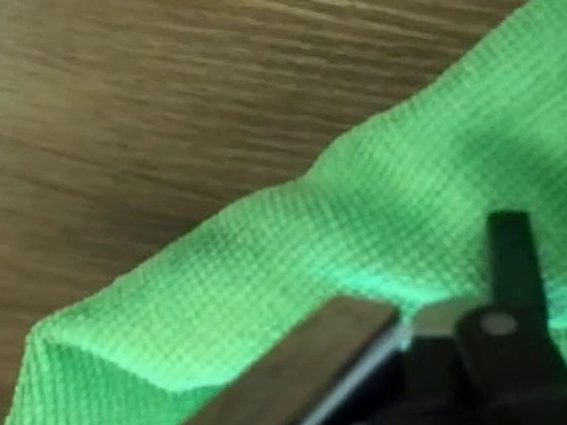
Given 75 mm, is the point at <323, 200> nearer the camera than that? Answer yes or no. No
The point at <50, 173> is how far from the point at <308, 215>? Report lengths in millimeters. The distance is about 76 mm.
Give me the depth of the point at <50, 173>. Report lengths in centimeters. Maybe 23.7 cm.
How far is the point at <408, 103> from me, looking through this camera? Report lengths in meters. Roughly 0.188 m from the viewpoint.
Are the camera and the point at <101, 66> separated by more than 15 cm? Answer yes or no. Yes
